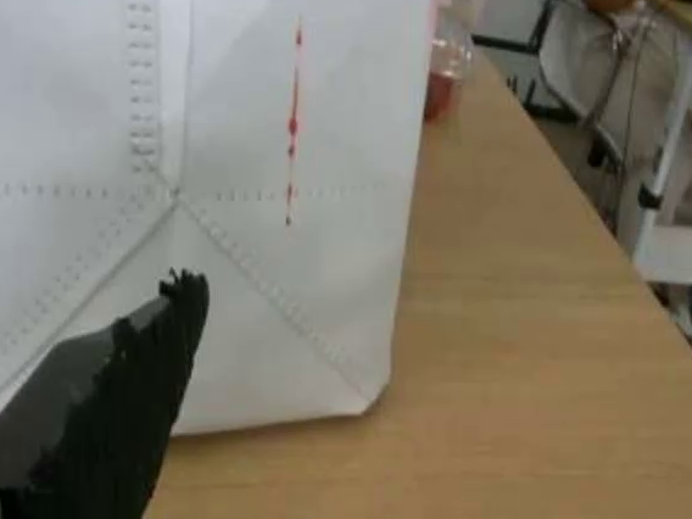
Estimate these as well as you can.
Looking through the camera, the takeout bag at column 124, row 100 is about 21 cm away.
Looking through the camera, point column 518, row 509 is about 26 cm away.
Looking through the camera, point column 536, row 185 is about 52 cm away.
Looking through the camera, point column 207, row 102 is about 21 cm away.
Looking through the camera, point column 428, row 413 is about 30 cm away.
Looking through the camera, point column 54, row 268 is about 22 cm away.
